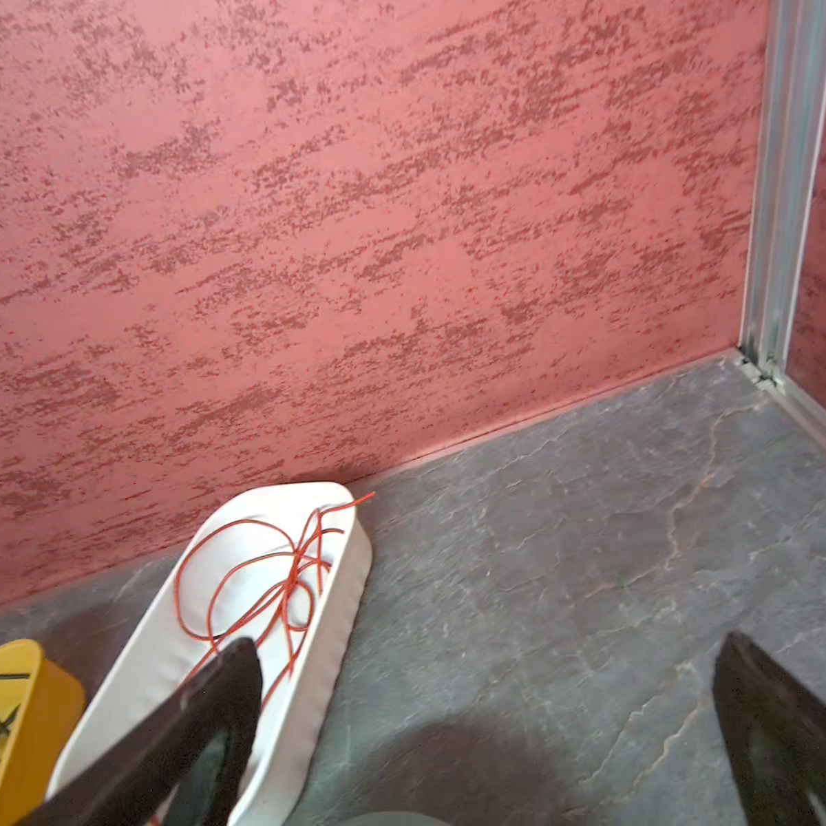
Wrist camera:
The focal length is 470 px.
Distance from the jaw tips to the white plastic tray seen at (160, 655) along the approach axis?
(A) 171.3 centimeters
(B) 82.6 centimeters
(C) 19.2 centimeters
(D) 39.8 centimeters
C
Compute the lateral displacement of the white plastic tray seen at (160, 655) from the center of the fingertips.
(A) 25.8 centimeters to the left
(B) 25.8 centimeters to the right
A
